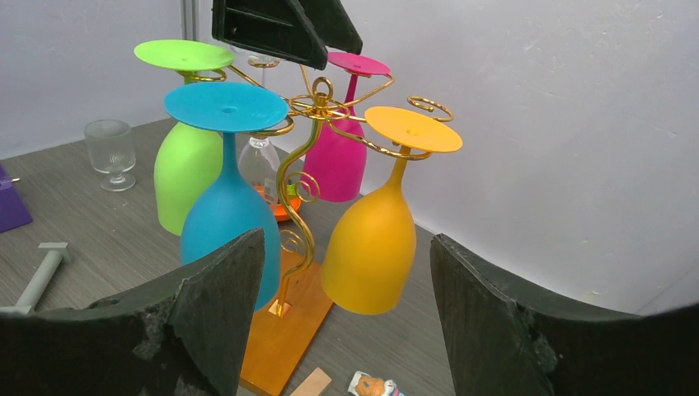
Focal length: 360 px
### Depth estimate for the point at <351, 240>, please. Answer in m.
0.300

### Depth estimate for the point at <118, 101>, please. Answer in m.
0.846

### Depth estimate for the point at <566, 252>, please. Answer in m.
0.642

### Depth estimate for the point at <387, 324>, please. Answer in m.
0.537

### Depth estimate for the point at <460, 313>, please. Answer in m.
0.107

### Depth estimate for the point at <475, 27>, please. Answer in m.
0.582

